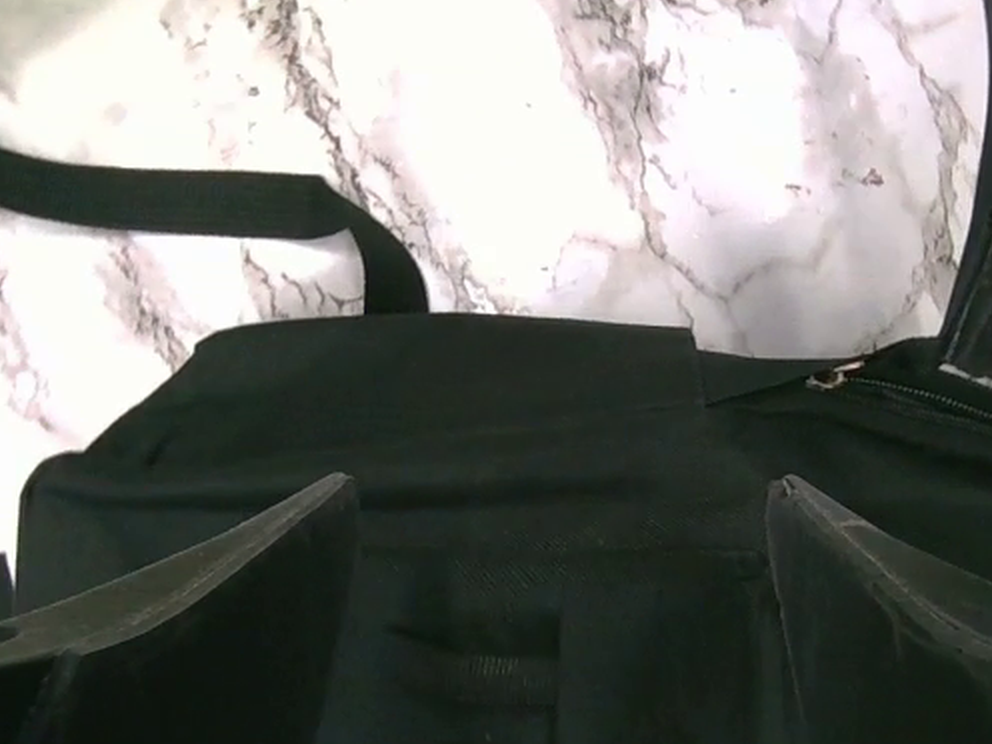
[request] Before grasping the silver zipper slider, should you move the gripper right?
[reply] yes
[request] Along the approach direction, how far is the silver zipper slider past the fingertips? Use centimeters.
[reply] 6.4 centimeters
